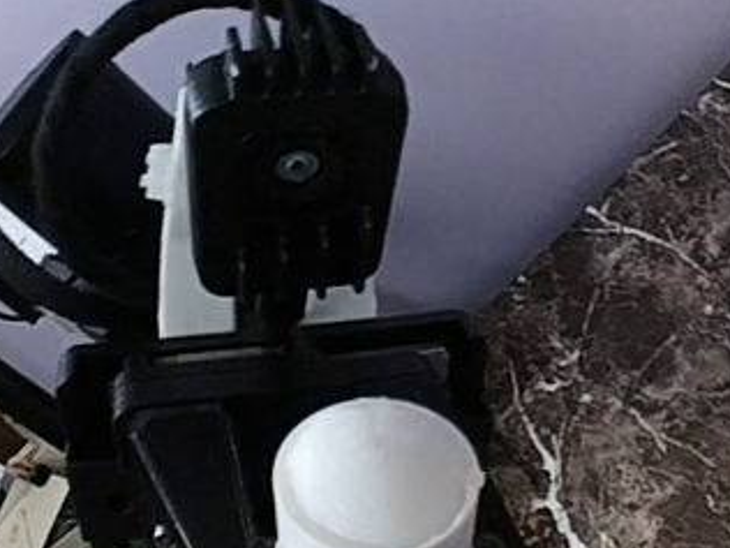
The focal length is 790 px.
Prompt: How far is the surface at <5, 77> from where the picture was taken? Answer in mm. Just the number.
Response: 561

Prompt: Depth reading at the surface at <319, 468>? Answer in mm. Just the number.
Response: 77

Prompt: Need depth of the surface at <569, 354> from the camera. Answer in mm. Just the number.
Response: 580

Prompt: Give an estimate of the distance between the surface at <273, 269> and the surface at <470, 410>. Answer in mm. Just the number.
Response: 76

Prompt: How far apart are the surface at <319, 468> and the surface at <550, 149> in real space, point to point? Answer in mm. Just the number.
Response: 636

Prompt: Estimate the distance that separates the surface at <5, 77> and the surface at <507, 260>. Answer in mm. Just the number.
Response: 460

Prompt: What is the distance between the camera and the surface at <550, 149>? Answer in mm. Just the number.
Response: 678

